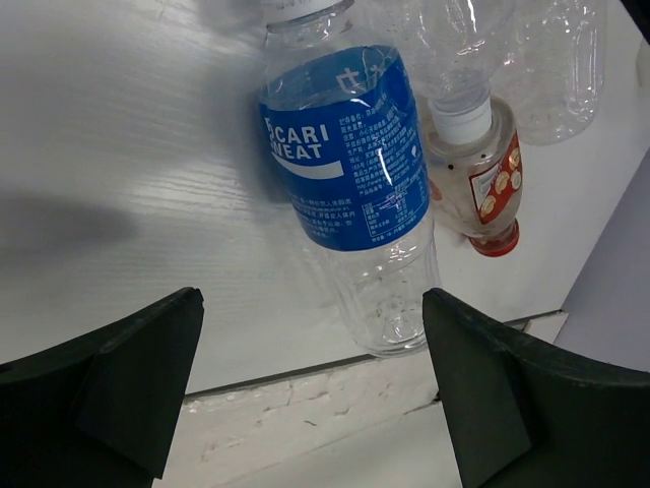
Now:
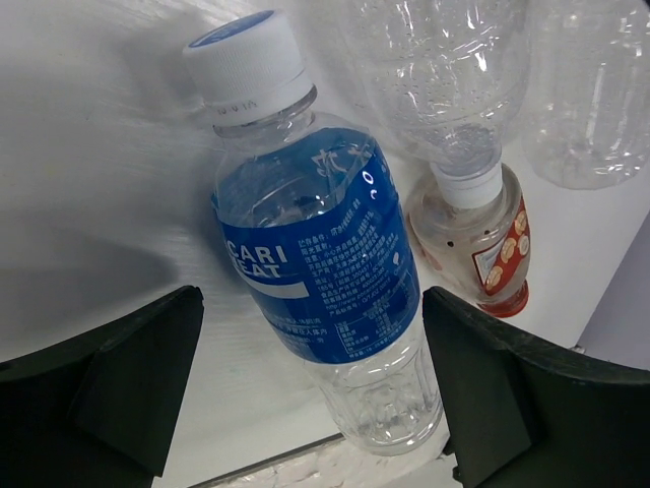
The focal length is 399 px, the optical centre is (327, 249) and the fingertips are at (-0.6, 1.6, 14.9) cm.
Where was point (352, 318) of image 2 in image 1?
[377, 200]
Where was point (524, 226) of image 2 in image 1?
[517, 162]
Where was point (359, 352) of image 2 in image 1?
[380, 236]
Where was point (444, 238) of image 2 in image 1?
[445, 162]
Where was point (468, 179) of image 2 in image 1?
[462, 114]
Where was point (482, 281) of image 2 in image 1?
[477, 206]
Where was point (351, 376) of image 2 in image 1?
[369, 266]
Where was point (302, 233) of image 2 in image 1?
[343, 112]
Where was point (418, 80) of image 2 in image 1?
[423, 13]
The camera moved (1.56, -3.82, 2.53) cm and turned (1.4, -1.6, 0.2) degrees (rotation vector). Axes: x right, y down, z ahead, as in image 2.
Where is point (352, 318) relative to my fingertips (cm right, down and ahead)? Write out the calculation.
Match in image 1: (377, 200)
Lens distortion: small
Without the rotation = (377, 200) rotated by (-1.4, 1.6, -0.2) degrees = (388, 210)
Disparity in y = 210 - 318 = -108 px
Pixels from centre = 210 - 249 = -39 px
Depth = (focal length * move down - pixels from centre * move ahead) / disparity = (399 * (-3.82) - (-39) * 2.53) / (-108) = (-1524.18 - (-98.67)) / (-108) = -1425.51 / (-108) = 13.2 cm
Right of the camera = (x - centre x) * depth / focal length = (352 - 327) * 13.2 / 399 = 0.8 cm
Down from the camera = (y - centre y) * depth / focal length = (318 - 249) * 13.2 / 399 = 2.3 cm
Offset = (right, down, depth) - fingertips = (0.8, 2.3, 13.2) - (-0.6, 1.6, 14.9) = (1.4, 0.7, -1.7) cm
Between the fingers? maybe
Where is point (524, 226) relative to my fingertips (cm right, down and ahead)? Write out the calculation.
Match in image 1: (517, 162)
Lens distortion: small
Without the rotation = (517, 162) rotated by (-1.4, 1.6, -0.2) degrees = (530, 170)
Disparity in y = 170 - 226 = -56 px
Pixels from centre = 170 - 249 = -79 px
Depth = (focal length * move down - pixels from centre * move ahead) / disparity = (399 * (-3.82) - (-79) * 2.53) / (-56) = (-1524.18 - (-199.87)) / (-56) = -1324.31 / (-56) = 23.6 cm
Right of the camera = (x - centre x) * depth / focal length = (524 - 327) * 23.6 / 399 = 11.7 cm
Down from the camera = (y - centre y) * depth / focal length = (226 - 249) * 23.6 / 399 = -1.4 cm
Offset = (right, down, depth) - fingertips = (11.7, -1.4, 23.6) - (-0.6, 1.6, 14.9) = (12.3, -3.0, 8.7) cm
Between the fingers? no
